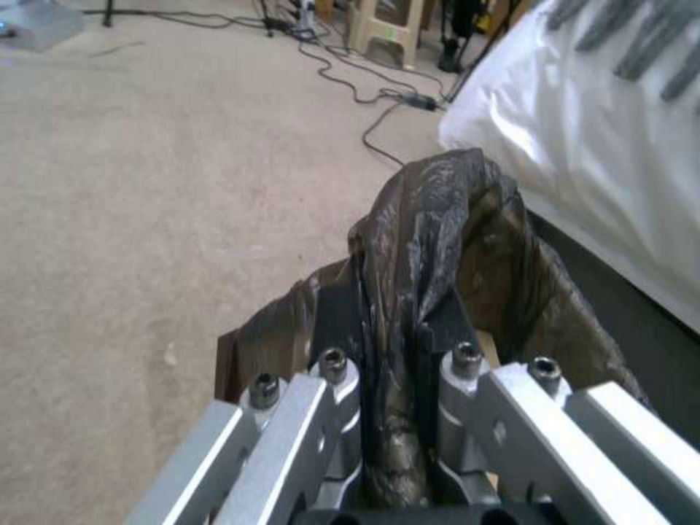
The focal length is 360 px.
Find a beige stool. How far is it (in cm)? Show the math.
Position in the image: (365, 28)
Edge pixels: (348, 25), (418, 35)
Apparent size = sqrt((418 - 348)^2 + (35 - 25)^2) = 71 px
Physical size ≈ 37.6 cm
Depth = focal length * physical size / apparent size = 360 * 37.6 / 71 = 190.6 cm
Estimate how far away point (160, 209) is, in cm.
71.9
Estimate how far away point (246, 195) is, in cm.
82.4
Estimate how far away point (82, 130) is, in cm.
83.5
